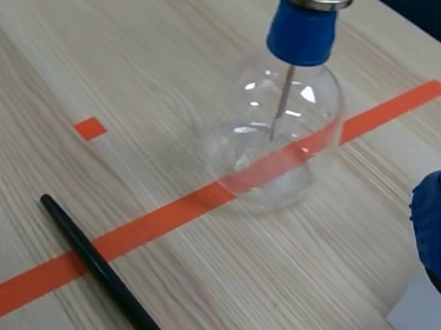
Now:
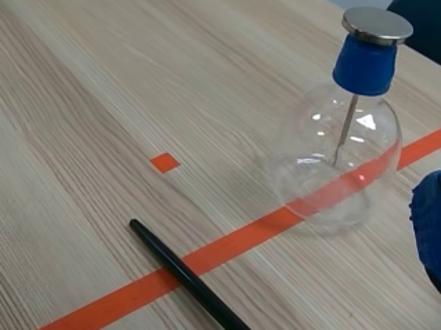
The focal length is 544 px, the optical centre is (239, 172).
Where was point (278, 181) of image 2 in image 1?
[212, 152]
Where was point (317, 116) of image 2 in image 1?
[251, 85]
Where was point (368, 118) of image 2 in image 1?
[307, 90]
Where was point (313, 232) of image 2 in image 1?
[245, 211]
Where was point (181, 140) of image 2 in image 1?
[112, 102]
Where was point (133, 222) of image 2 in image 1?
[45, 198]
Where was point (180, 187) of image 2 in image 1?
[104, 157]
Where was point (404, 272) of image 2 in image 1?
[340, 258]
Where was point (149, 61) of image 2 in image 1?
[88, 10]
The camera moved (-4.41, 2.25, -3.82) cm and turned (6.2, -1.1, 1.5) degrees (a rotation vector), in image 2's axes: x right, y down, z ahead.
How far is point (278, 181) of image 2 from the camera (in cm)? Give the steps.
Match in image 1: (212, 152)
Lens distortion: small
Without the rotation = (212, 152) rotated by (-6.2, 1.1, -1.5) degrees = (223, 212)
Disparity in x = 223 - 278 = -55 px
Pixels from centre = 223 - 239 = -16 px
Depth = (focal length × move right - pixels from centre × move ahead) / disparity = (544 × (-4.41) - (-16) × (-3.82)) / (-55) = (-2399.04 - 61.12) / (-55) = -2460.16 / (-55) = 44.7 cm
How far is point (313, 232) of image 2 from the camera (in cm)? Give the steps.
Match in image 1: (245, 211)
Lens distortion: small
Without the rotation = (245, 211) rotated by (-6.2, 1.1, -1.5) degrees = (257, 271)
Disparity in x = 257 - 313 = -56 px
Pixels from centre = 257 - 239 = 18 px
Depth = (focal length × move right - pixels from centre × move ahead) / disparity = (544 × (-4.41) - 18 × (-3.82)) / (-56) = (-2399.04 - (-68.76)) / (-56) = -2330.28 / (-56) = 41.6 cm
